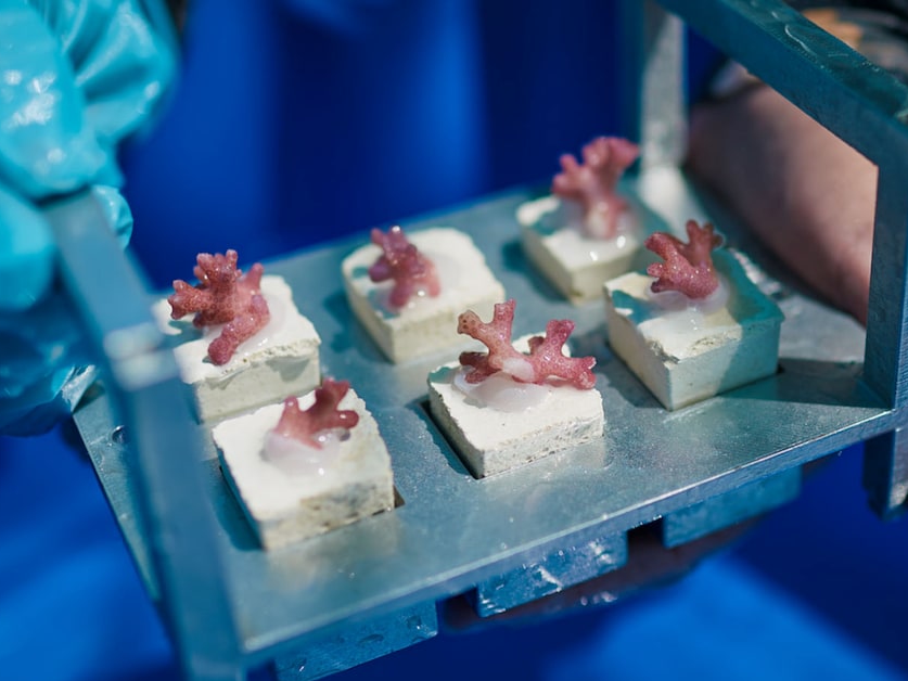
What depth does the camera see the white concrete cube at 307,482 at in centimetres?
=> 43.4 cm
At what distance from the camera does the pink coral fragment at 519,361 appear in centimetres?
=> 45.1 cm
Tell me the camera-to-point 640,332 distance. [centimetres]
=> 46.8 cm
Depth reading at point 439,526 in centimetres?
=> 43.7 cm
